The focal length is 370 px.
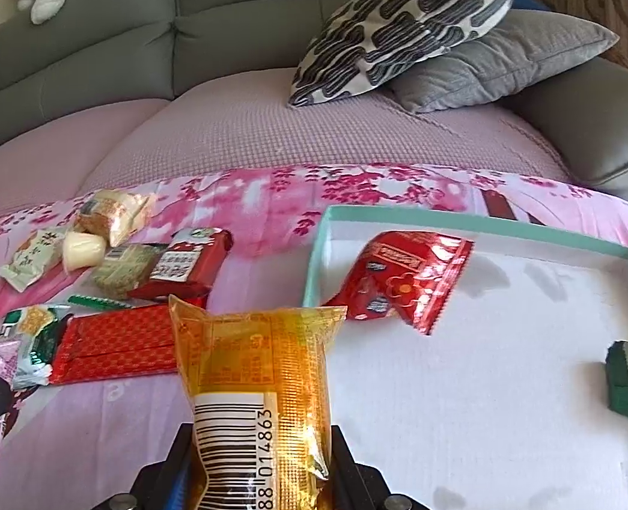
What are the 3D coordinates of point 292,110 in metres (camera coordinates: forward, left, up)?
(0.509, 0.023, 0.212)

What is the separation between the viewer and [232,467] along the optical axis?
0.081 metres

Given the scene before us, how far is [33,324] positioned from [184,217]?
171 millimetres

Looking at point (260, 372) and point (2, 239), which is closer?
point (260, 372)

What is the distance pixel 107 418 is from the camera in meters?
0.179

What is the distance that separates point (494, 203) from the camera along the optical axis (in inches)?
12.97

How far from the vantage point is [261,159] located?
0.440 m

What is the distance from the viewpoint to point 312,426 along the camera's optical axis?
94 mm

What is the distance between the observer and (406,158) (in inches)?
16.30

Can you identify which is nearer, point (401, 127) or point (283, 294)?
point (283, 294)

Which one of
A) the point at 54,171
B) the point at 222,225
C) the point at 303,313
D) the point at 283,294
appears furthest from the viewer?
the point at 54,171

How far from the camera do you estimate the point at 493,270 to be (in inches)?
10.30

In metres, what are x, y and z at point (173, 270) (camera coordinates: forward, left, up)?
(0.245, 0.097, -0.009)

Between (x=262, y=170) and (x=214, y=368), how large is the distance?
321mm

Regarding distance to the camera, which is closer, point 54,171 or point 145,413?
point 145,413

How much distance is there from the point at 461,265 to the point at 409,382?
0.240 ft

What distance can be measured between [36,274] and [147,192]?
154 mm

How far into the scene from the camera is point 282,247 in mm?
295

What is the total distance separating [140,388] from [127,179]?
0.356 metres

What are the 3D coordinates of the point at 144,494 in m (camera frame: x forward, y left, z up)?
(0.065, 0.038, -0.054)

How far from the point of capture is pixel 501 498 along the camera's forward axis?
0.451 feet

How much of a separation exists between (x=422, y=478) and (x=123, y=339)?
0.199 m

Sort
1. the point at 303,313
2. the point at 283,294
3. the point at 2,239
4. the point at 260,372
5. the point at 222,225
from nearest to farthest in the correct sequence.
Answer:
the point at 260,372, the point at 303,313, the point at 283,294, the point at 222,225, the point at 2,239
